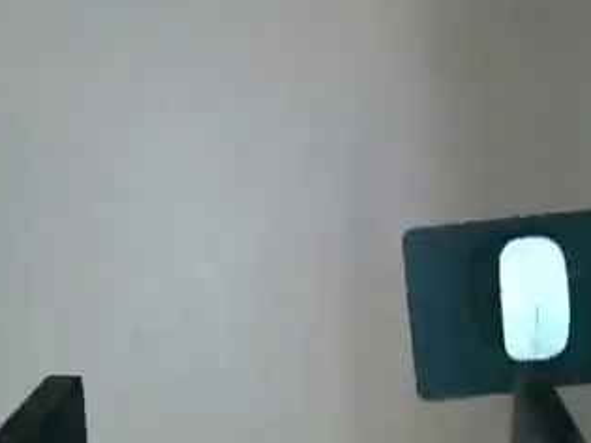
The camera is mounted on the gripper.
Q1. If I drew a straight line from the white mouse at (x=533, y=295) to the spot at pixel (x=117, y=113), how long would it be? Measure in cm.
A1. 38.7

Q2. How far are the spot at pixel (x=366, y=338) and the spot at pixel (x=426, y=151) from each other? Measure in cm.
A2. 17.7

Q3. Is the white mouse at (x=533, y=295) in excess of 100 centimetres from the lens? Yes or no?
A3. No

Q4. What's the depth of the spot at pixel (x=387, y=259) in this frame? Measure in cm.
A4. 64.0

